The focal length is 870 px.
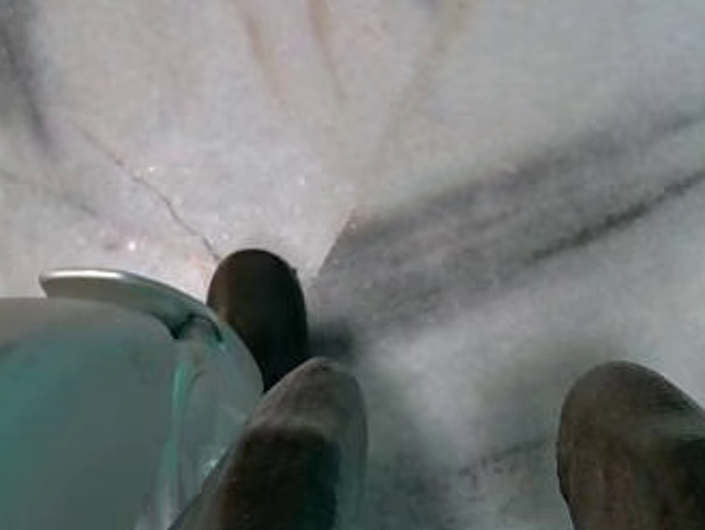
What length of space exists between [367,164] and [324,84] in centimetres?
6.5

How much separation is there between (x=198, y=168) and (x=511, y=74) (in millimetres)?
241

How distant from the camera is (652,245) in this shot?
660 mm

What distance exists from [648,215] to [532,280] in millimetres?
102

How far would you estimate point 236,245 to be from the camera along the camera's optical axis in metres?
0.649

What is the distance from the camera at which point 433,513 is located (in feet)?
2.143

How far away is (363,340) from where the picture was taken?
65.0 centimetres

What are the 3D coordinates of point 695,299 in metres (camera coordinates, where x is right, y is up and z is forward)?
(0.267, -0.027, 0.662)

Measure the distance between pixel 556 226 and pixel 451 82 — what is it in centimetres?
13.2

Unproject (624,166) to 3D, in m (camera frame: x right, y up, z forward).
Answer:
(0.207, 0.074, 0.658)

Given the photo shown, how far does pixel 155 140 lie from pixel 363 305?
0.193 meters

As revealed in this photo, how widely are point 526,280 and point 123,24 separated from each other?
349 mm

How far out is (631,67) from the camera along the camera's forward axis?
65.8cm

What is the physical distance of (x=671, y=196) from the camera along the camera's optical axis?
0.660 metres

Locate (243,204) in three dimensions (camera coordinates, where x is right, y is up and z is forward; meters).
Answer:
(-0.078, 0.043, 0.651)

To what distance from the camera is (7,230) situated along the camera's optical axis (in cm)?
64.9

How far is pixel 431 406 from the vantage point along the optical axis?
0.652m

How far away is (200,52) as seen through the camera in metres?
0.653
